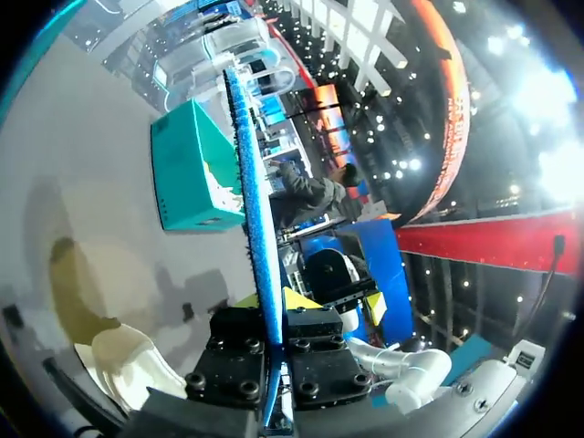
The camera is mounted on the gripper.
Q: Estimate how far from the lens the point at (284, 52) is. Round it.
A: It's about 15 ft away.
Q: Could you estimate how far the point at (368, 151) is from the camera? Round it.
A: Around 20 ft.
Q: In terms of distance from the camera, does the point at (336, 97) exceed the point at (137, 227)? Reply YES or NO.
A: YES
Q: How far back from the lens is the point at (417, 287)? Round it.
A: It's roughly 16 ft from the lens.
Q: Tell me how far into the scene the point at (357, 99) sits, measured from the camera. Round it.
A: That's 18 ft.
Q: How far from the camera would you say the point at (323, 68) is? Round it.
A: The point at (323, 68) sits about 19 ft away.
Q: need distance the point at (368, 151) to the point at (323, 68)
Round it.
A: Close to 13 ft.
